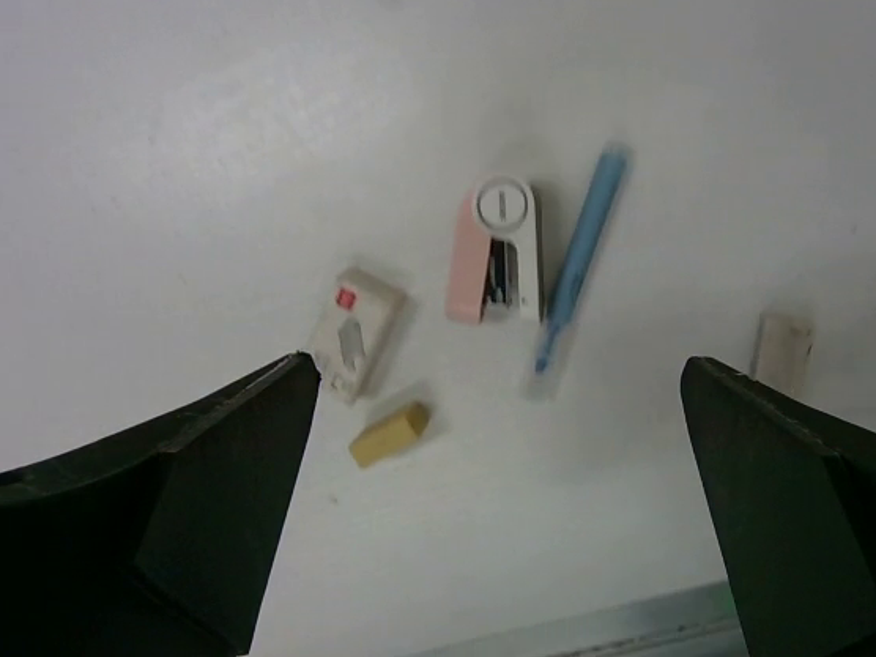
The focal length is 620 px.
Swiping on a touchscreen showing this image from the cream block located at [783, 350] straight over to the red label located at [345, 298], would the swipe go left or right?
Answer: Left
If this photo were flipped top-to-bottom, would the red label located at [345, 298] appear to the left or right of the blue pen located at [574, 257]?
Answer: Left
Which direction, right or left from the camera's perspective, does the yellow eraser located at [389, 435] travel if someone pushes it directly away from the cream block located at [783, 350]?
Answer: Left
If the camera turned away from the blue pen located at [574, 257] by mistake, from which edge of the view would the blue pen located at [574, 257] leave, left or right?
Answer: Right
Which direction, left or right, do you sweep the yellow eraser located at [389, 435] to get it closer to the gripper, as the camera sees it?
Answer: Right
